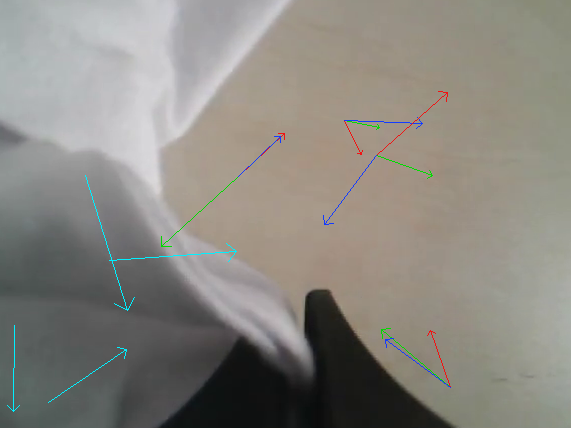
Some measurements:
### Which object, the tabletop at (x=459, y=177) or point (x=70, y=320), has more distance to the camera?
It would be the tabletop at (x=459, y=177).

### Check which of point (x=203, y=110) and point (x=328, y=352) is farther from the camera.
Point (x=203, y=110) is the farther one.

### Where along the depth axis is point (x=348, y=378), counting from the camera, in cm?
Roughly 8.1cm from the viewpoint.

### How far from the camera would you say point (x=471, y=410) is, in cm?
That's 21.3cm.

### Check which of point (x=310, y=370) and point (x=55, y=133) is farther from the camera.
I'd go with point (x=55, y=133).

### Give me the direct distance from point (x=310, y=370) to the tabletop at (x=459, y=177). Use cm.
The distance is about 12.4cm.

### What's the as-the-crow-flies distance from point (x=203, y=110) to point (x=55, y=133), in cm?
They're about 4.2cm apart.

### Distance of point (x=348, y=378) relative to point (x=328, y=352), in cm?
About 0.8cm.

